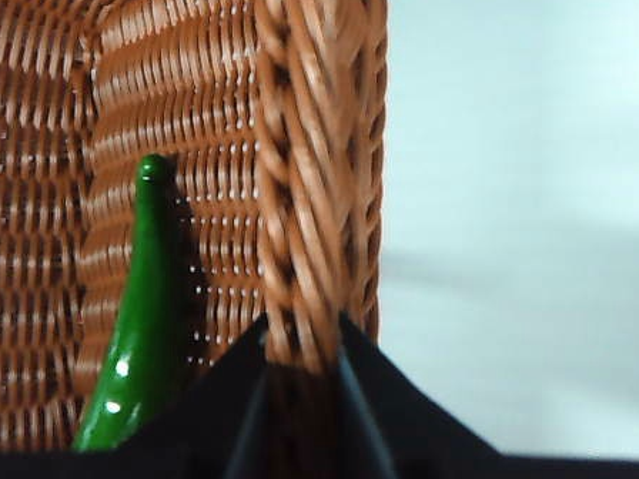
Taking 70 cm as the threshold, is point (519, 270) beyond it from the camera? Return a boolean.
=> false
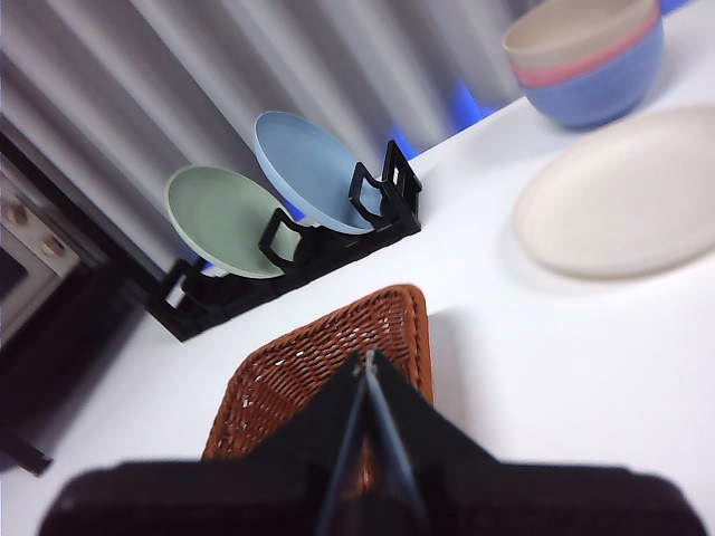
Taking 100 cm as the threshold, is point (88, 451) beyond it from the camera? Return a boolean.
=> false
